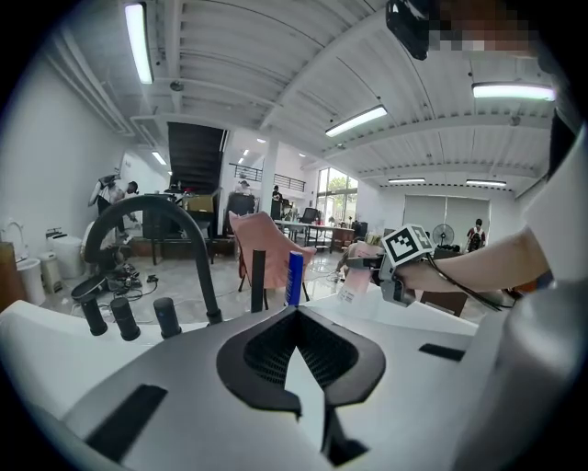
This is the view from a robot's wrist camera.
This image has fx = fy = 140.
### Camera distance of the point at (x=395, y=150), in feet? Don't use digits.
Nine feet.

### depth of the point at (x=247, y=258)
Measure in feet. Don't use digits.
Three feet.

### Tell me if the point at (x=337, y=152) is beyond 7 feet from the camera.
Yes.

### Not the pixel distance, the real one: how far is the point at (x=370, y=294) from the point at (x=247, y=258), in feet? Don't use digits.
Three feet.

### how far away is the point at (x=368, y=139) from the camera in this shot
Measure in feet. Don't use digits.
Eight feet.

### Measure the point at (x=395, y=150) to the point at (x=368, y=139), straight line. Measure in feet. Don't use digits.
Three feet.

